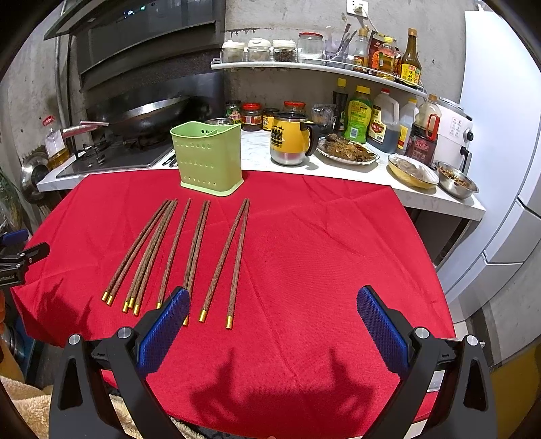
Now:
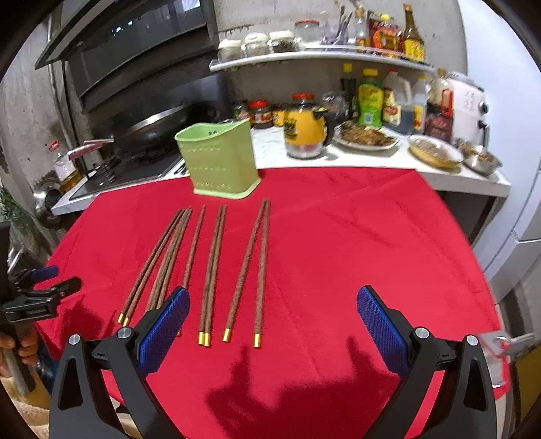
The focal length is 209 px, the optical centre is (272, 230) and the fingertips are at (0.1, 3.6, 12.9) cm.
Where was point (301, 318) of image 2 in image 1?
[269, 307]
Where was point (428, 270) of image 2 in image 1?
[387, 279]
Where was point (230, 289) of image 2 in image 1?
[208, 276]
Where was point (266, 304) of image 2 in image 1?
[239, 292]
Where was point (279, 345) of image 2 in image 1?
[248, 328]
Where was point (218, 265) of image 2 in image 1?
[199, 254]
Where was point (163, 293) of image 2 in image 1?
[147, 275]
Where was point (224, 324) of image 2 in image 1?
[201, 306]
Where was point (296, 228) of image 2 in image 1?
[271, 229]
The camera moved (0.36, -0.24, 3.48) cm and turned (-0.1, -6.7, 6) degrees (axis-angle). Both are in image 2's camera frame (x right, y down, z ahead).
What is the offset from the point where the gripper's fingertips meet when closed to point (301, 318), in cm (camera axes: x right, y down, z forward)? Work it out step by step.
Match in image 1: (269, 307)
Lens distortion: too large to triangulate
Depth by eye ≈ 21.0 cm
Right of the camera ≈ 3.1 cm
Down from the camera ≈ 9.5 cm
From the fingertips = (right, down, depth) - fingertips = (3.1, 9.5, 21.0) - (0.1, 3.6, 12.9) = (3.0, 5.9, 8.1) cm
Between the fingers? no
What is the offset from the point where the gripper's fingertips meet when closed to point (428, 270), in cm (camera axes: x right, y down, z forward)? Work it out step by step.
Match in image 1: (387, 279)
Lens distortion: too large to triangulate
Depth by eye ≈ 22.0 cm
Right of the camera ≈ 20.9 cm
Down from the camera ≈ 5.4 cm
From the fingertips = (right, down, depth) - fingertips = (20.9, 5.4, 22.0) - (0.1, 3.6, 12.9) = (20.8, 1.8, 9.1) cm
Between the fingers? no
